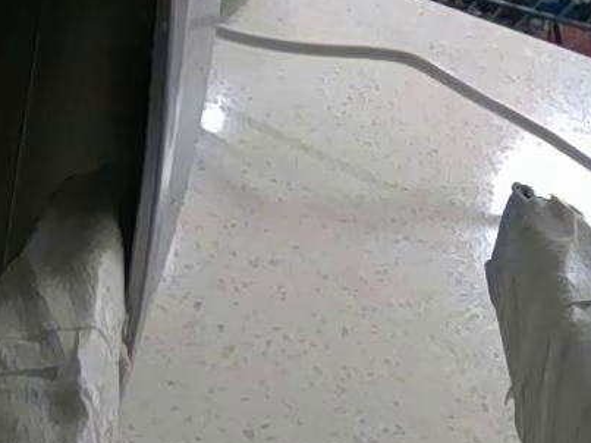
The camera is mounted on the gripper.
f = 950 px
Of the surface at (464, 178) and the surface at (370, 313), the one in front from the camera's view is the surface at (370, 313).
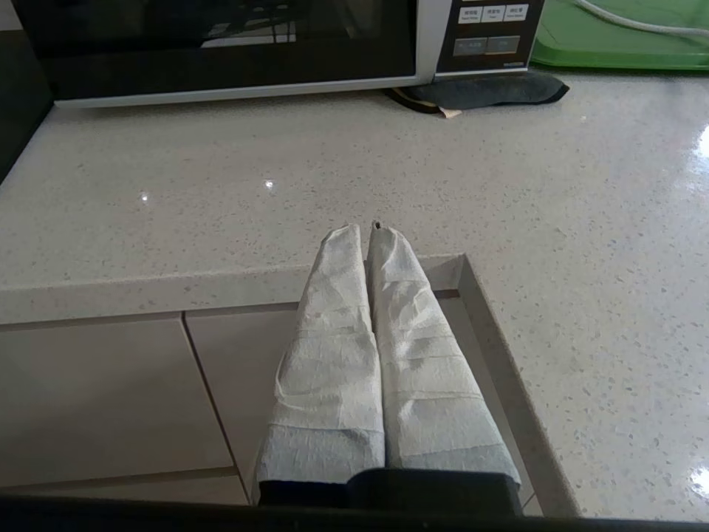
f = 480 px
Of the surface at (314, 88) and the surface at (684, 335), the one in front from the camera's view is the surface at (684, 335).
